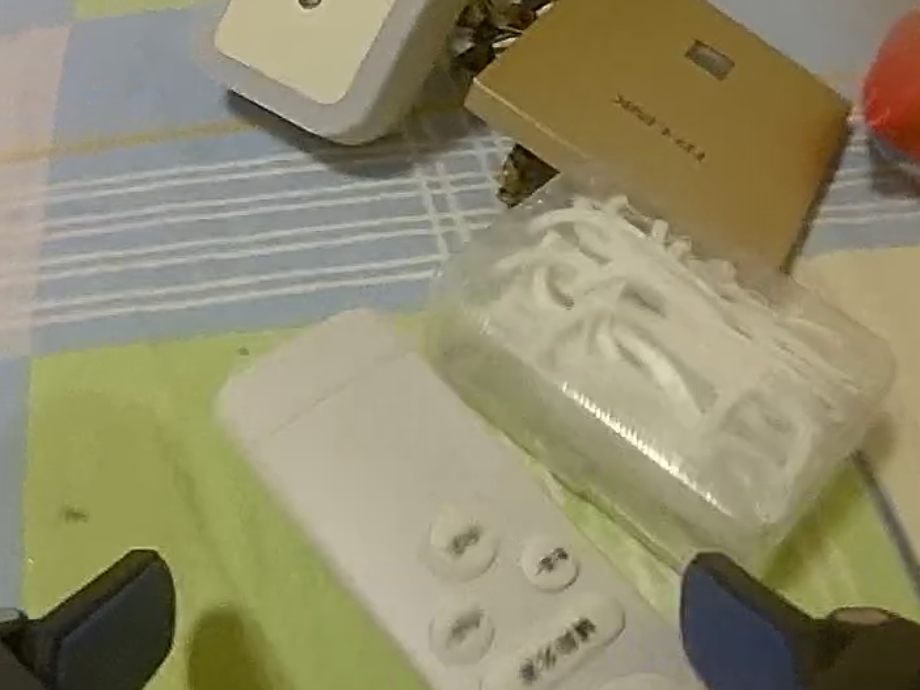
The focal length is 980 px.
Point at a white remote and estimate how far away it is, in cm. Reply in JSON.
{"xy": [426, 510], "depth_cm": 17.2}
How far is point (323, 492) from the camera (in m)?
0.17
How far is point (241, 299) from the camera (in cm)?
22.3
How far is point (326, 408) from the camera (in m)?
0.18
